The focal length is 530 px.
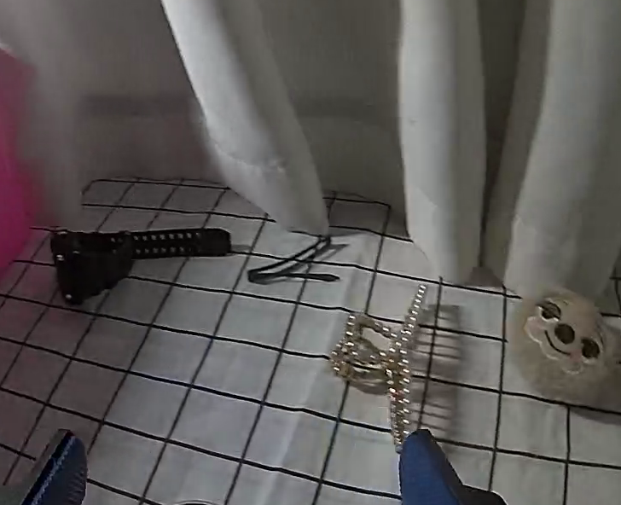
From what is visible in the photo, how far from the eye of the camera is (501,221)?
33.0cm

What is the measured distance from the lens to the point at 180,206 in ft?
1.432

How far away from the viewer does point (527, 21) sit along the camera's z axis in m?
0.244

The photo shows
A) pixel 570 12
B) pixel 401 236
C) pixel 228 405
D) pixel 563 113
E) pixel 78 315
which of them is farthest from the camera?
pixel 401 236

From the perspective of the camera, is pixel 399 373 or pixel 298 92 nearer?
pixel 399 373

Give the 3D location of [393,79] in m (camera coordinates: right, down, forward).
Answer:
(0.057, -0.115, 0.335)

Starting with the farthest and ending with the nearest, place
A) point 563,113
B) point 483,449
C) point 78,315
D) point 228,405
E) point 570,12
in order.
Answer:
point 78,315 → point 228,405 → point 483,449 → point 563,113 → point 570,12

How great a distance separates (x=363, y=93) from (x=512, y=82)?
0.112 metres

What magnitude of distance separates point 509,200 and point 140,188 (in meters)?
0.317

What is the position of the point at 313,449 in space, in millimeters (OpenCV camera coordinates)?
(3, 109, 279)

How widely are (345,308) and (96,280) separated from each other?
0.558ft

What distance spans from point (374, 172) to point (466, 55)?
173mm

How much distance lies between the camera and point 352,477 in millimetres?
267

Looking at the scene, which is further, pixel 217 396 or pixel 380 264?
pixel 380 264

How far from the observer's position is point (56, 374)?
32.0cm

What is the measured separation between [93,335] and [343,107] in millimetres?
246

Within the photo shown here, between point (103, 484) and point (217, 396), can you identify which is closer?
point (103, 484)

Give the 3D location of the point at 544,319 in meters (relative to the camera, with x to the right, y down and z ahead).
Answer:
(0.139, 0.036, 0.287)

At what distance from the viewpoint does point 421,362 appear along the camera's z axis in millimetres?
318

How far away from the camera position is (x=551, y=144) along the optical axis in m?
0.261

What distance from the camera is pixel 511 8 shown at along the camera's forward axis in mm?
266

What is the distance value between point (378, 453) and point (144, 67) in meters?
0.336

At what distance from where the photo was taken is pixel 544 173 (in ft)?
0.902
